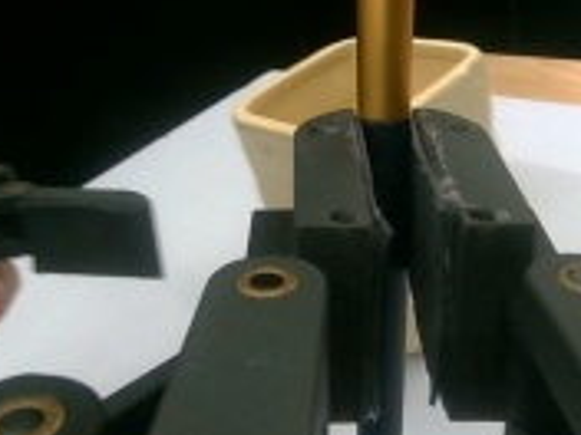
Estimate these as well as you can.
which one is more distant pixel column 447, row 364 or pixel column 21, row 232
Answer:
pixel column 21, row 232
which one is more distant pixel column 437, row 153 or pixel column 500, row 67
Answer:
pixel column 500, row 67
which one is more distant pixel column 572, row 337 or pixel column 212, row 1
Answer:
pixel column 212, row 1
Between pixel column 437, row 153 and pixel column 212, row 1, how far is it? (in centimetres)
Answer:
123.4 cm
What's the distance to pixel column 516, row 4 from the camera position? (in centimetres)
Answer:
142.5 cm
